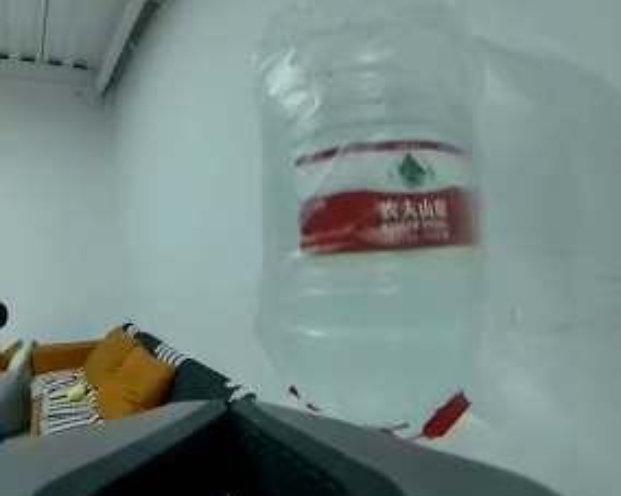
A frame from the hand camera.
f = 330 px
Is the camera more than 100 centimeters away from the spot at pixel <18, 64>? Yes.
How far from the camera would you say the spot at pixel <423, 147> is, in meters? About 0.311 meters from the camera.
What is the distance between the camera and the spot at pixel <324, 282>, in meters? Somewhere near 0.320 meters.
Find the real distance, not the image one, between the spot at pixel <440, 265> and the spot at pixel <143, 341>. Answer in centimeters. roughly 174.0 centimeters
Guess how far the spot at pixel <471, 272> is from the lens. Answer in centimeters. The depth is 32.9 centimeters.
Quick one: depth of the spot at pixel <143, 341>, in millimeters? Somewhere near 1626 millimeters.
